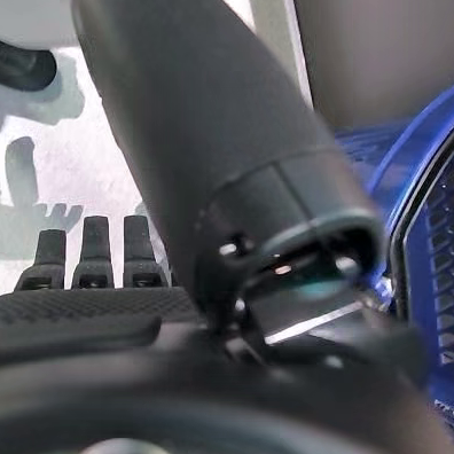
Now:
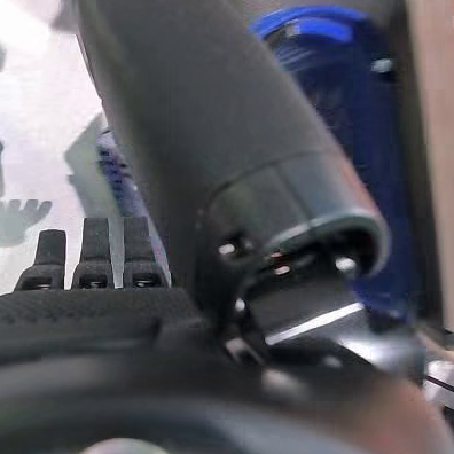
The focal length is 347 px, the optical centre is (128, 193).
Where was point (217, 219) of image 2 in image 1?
on the gripper
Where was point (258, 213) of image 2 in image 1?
on the gripper
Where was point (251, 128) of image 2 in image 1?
on the gripper
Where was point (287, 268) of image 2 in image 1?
on the gripper
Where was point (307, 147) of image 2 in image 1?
on the gripper
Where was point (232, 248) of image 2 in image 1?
on the gripper
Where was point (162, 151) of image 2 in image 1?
on the gripper
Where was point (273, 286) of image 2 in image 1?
on the gripper
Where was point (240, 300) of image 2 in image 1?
on the gripper
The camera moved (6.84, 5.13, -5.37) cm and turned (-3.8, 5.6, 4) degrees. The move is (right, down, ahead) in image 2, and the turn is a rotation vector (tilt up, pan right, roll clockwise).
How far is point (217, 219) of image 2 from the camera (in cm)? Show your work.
Match in image 1: it moves with the camera, so can't triangulate
Estimated depth ≈ 6.0 cm
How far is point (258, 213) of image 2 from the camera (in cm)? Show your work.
Match in image 1: it moves with the camera, so can't triangulate
Estimated depth ≈ 5.7 cm
